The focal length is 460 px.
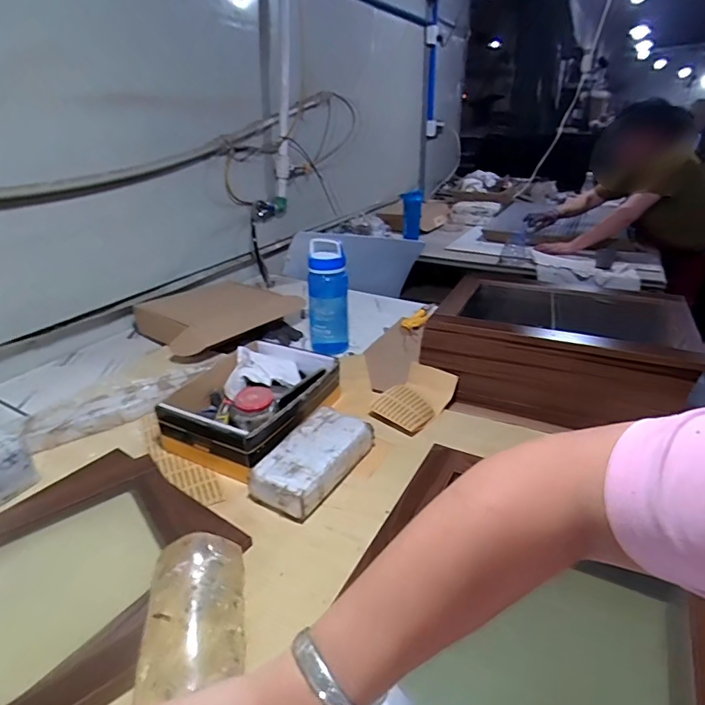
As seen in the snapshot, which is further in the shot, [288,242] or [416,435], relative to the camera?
[288,242]

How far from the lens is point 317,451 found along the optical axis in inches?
29.60

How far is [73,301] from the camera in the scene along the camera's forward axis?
1.322 metres

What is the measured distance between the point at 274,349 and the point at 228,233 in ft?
2.735

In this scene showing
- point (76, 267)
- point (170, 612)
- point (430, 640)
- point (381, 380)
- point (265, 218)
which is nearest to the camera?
point (430, 640)

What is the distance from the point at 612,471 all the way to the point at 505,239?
7.486ft

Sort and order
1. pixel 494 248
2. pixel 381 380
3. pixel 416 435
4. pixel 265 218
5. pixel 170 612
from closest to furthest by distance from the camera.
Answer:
pixel 170 612 < pixel 416 435 < pixel 381 380 < pixel 265 218 < pixel 494 248

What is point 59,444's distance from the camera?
87.2 centimetres

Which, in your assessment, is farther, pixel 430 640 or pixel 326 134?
pixel 326 134

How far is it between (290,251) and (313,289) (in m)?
0.718

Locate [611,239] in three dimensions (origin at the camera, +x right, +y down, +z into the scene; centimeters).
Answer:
(116.4, -50.5, 206.9)

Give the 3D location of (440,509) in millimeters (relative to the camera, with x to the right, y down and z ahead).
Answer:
(53, 96, 281)

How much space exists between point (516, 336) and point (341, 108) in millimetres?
1895

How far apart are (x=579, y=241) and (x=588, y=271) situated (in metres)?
0.303

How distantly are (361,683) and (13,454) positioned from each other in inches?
28.69

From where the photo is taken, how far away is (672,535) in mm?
220

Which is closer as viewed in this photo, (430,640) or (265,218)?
(430,640)

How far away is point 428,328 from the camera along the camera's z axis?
3.141 feet

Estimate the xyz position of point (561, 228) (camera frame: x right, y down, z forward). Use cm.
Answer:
(107.0, -63.7, 236.1)

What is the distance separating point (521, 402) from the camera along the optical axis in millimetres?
941

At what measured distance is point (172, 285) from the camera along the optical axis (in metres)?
1.584

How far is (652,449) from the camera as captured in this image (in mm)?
240

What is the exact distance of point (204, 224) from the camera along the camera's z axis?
5.258ft
